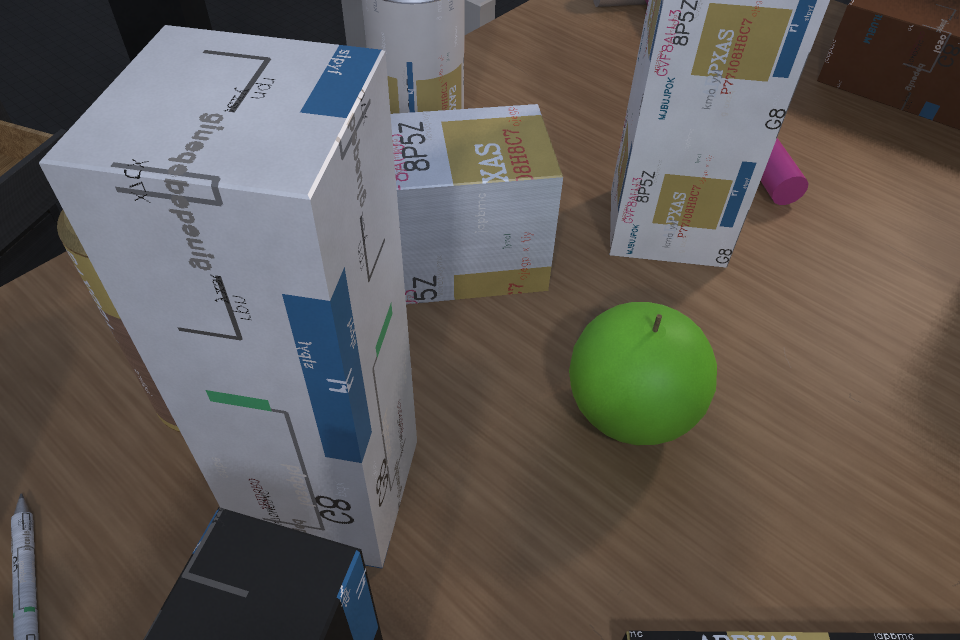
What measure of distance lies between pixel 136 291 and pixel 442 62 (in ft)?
1.058

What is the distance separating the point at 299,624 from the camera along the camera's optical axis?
159 millimetres

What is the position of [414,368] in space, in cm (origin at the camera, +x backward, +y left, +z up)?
(-41.7, 3.7, -2.7)

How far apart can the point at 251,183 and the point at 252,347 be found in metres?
0.065

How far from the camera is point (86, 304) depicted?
1.452ft

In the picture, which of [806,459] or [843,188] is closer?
[806,459]

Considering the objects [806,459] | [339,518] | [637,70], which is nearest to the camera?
[339,518]

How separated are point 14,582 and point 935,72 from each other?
2.195 feet

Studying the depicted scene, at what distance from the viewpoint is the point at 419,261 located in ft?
1.382

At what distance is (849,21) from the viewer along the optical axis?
576 mm

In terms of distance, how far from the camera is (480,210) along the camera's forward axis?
1.310 ft

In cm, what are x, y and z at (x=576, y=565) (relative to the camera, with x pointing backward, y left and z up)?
(-34.4, -4.5, -11.4)

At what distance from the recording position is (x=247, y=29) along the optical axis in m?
2.345

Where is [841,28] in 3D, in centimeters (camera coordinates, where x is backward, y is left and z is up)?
(-58.3, -28.3, 22.8)

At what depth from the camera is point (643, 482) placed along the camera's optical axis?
373 millimetres

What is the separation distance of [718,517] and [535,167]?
0.199 m

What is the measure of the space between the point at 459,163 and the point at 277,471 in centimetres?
19.0

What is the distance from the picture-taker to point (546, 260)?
17.16 inches

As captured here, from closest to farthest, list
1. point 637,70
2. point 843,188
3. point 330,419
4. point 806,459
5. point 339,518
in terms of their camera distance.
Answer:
point 330,419 < point 339,518 < point 806,459 < point 637,70 < point 843,188

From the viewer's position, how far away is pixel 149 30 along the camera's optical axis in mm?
1901

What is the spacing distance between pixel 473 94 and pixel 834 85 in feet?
0.976

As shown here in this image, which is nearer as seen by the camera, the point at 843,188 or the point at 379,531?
the point at 379,531
